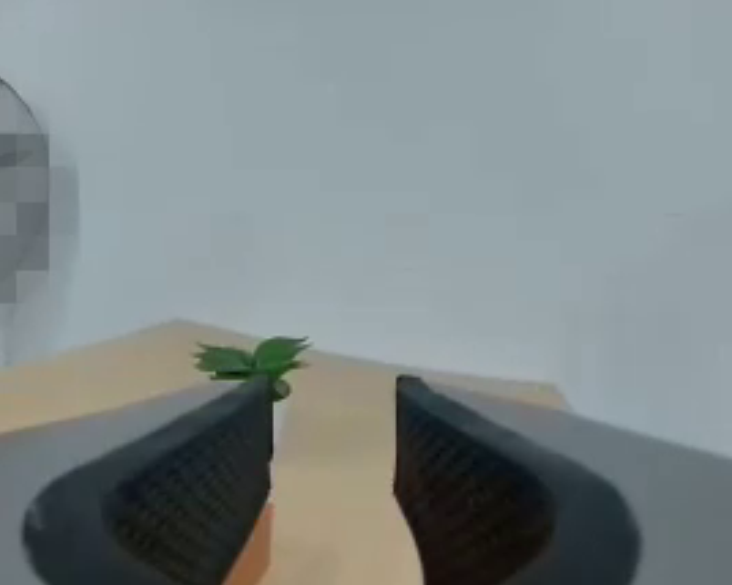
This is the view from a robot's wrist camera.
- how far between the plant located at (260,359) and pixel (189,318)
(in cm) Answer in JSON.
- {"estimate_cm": 63.6}
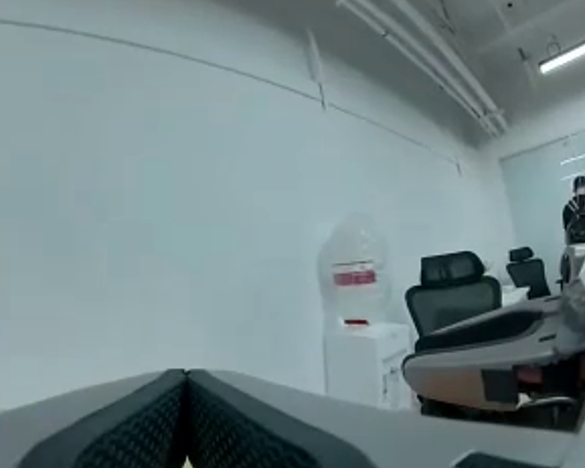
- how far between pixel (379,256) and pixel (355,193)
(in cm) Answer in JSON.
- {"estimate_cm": 54.9}
